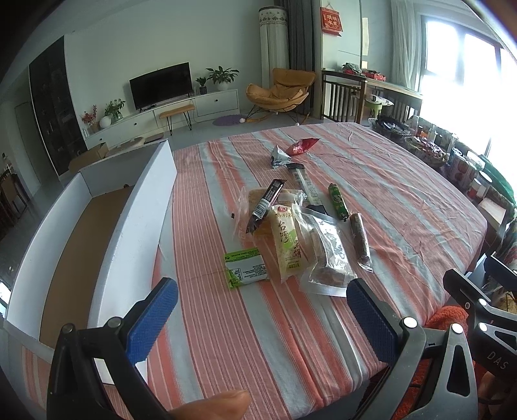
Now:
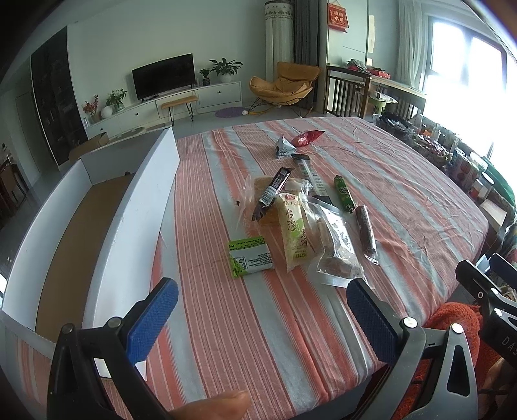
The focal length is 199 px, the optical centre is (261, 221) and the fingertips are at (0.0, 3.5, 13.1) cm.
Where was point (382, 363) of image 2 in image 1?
[379, 367]
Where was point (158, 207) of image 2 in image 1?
[157, 221]
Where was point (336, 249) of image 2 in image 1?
[328, 259]
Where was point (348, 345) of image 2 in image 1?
[342, 352]
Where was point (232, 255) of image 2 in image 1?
[227, 267]
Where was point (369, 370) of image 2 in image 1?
[364, 376]
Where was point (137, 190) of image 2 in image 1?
[136, 203]
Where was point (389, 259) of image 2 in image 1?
[384, 266]
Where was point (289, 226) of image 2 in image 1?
[281, 238]
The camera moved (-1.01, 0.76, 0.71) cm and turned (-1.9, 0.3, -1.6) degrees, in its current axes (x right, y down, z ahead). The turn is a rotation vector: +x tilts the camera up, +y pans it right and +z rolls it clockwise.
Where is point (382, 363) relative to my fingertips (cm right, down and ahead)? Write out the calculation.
In image 1: (379, 367)
Lens distortion: too large to triangulate
Depth ≈ 15.6 cm
Right of the camera ≈ 14.2 cm
Down from the camera ≈ 16.7 cm
Offset = (right, down, depth) − fingertips = (14.2, 16.7, 15.6) − (0.0, 3.5, 13.1) = (14.2, 13.2, 2.5) cm
Would the fingertips close on that exact spot? no
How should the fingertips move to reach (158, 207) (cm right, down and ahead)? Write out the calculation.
In image 1: (157, 221)
Lens distortion: too large to triangulate
Depth ≈ 31.2 cm
Right of the camera ≈ -17.8 cm
Down from the camera ≈ -2.4 cm
Offset = (right, down, depth) − fingertips = (-17.8, -2.4, 31.2) − (0.0, 3.5, 13.1) = (-17.8, -5.9, 18.1) cm
Would the fingertips close on that exact spot? no
